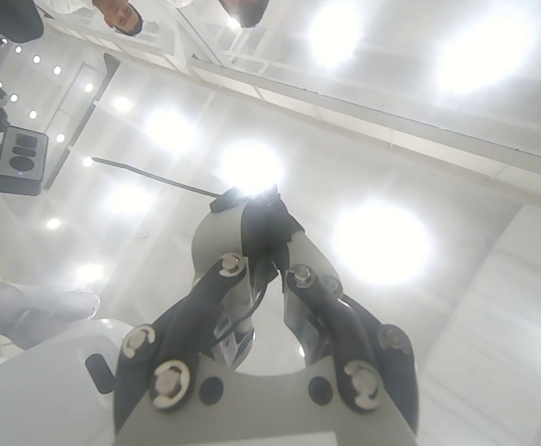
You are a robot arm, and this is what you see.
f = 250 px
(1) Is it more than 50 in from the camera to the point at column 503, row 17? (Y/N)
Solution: Y
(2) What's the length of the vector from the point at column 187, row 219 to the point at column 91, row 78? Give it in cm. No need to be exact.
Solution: 385
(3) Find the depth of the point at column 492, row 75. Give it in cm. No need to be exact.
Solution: 314
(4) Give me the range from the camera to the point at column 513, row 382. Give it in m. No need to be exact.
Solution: 3.26
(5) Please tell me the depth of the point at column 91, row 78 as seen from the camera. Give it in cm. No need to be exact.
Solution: 515
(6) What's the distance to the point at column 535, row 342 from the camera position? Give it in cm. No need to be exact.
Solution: 324
